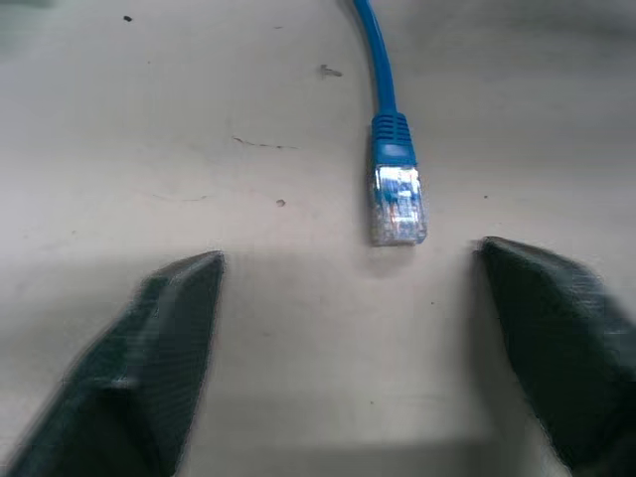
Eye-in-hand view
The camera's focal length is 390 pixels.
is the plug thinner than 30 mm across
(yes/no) Yes.
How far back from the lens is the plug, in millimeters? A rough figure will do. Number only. 103
